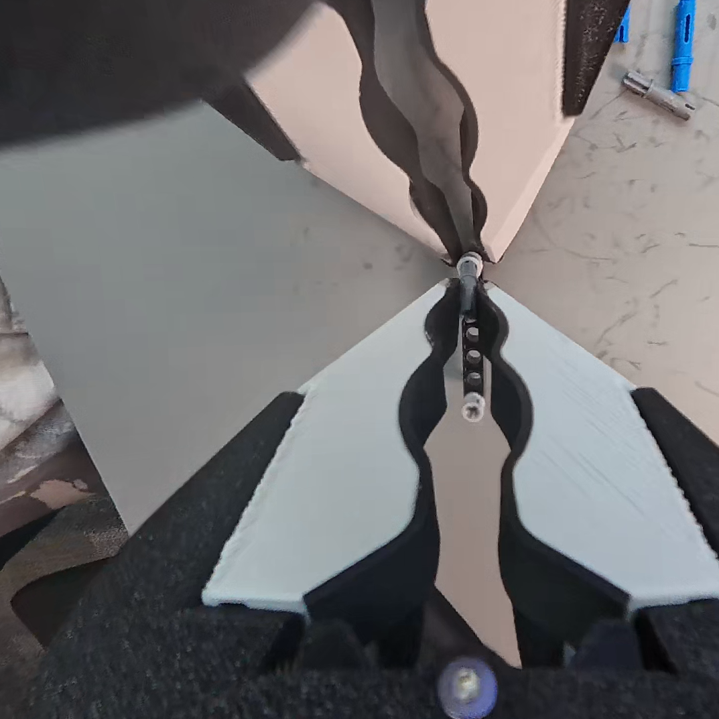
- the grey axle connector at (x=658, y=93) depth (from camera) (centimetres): 14.0
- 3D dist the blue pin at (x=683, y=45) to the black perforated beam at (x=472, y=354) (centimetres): 10.7
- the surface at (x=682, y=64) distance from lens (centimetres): 13.5
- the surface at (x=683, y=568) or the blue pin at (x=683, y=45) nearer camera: surface at (x=683, y=568)
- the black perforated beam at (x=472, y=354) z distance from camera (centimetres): 14.1
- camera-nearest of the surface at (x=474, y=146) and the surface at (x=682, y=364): surface at (x=474, y=146)
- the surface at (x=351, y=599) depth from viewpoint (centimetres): 6.8
